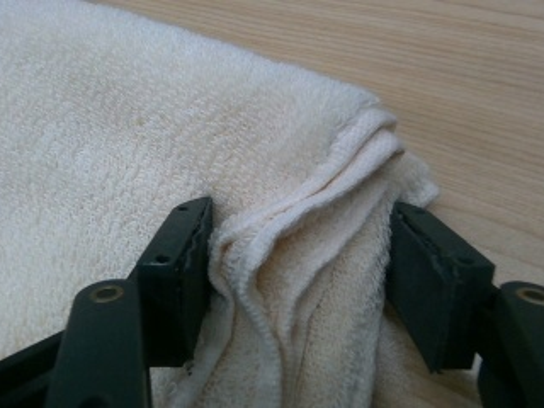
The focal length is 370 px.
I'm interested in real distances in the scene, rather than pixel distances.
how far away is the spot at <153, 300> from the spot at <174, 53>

I get 6.1 centimetres.

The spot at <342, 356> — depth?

It's about 8.2 centimetres away.

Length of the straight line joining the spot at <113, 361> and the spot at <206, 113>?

Best guess: 6.2 centimetres.

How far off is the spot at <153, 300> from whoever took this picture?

I'd say 6.7 centimetres.

